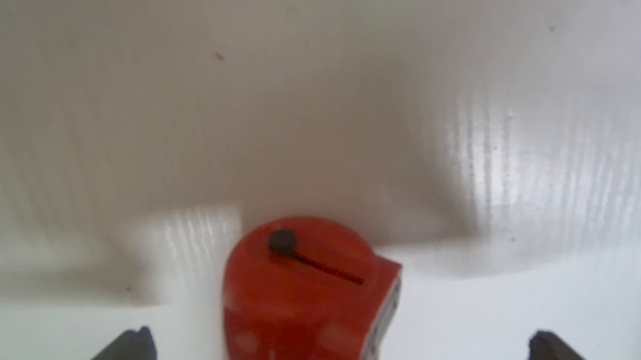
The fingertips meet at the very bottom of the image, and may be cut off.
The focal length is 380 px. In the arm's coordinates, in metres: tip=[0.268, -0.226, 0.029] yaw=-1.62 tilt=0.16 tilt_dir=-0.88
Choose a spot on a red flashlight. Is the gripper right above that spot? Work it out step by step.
Red flashlight: at (308, 284)
Spot straight below the gripper: (340, 352)
Offset right in the image ≈ -0.007 m
Offset up in the image ≈ 0.023 m
Image right, in the arm's axes = (cos(yaw), sin(yaw)) = (cos(-1.62), sin(-1.62)) = (-0.049, -0.999)
Image up, in the arm's axes = (-sin(yaw), cos(yaw)) = (0.999, -0.049)
Move = offset right × image right + offset up × image up = -0.007 × (-0.049, -0.999) + 0.023 × (0.999, -0.049) = (0.023, 0.006) m
Target = tip + move = (0.268, -0.226) + (0.023, 0.006) = (0.291, -0.220) m
Distance to move = √(0.023² + 0.006²) = 0.024 m
Lined up (within 0.02 m)? 0.024 ≥ 0.02, so no
